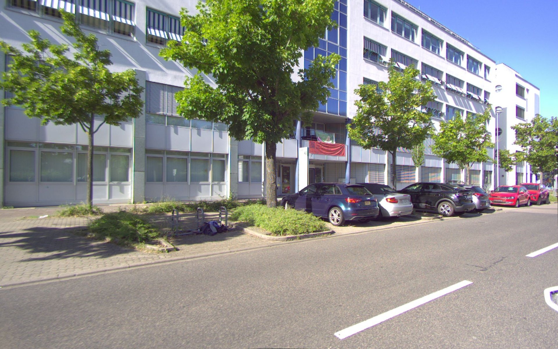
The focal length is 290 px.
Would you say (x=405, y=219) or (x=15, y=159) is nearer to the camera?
(x=405, y=219)

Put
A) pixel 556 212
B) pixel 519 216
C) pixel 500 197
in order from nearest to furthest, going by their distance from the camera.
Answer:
pixel 519 216 < pixel 556 212 < pixel 500 197

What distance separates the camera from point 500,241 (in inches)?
282

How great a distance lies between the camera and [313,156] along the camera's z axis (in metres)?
22.1

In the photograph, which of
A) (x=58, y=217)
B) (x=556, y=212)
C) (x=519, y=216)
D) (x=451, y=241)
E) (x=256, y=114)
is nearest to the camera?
(x=451, y=241)

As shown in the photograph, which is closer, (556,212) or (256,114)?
(256,114)

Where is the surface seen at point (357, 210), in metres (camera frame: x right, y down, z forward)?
(2.53, 1.06, 9.50)

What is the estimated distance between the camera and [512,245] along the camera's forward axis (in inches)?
265

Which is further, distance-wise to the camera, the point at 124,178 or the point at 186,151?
the point at 186,151

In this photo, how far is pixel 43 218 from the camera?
355 inches

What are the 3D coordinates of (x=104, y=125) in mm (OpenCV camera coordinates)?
(-8737, -2420, 14135)

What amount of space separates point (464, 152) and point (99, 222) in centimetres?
2002

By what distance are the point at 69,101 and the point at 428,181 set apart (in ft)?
109

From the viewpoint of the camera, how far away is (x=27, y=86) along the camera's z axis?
31.6ft

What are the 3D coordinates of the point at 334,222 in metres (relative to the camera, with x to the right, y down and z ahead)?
(1.82, 1.51, 9.85)

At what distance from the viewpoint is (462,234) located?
8.17 m

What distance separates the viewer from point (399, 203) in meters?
11.0

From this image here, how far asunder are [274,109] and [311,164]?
15756 millimetres

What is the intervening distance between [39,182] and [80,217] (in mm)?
5440

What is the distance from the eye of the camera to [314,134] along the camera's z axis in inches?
1017

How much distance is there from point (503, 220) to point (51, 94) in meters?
16.3

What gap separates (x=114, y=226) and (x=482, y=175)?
47465 millimetres

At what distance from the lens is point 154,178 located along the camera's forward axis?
15889 millimetres
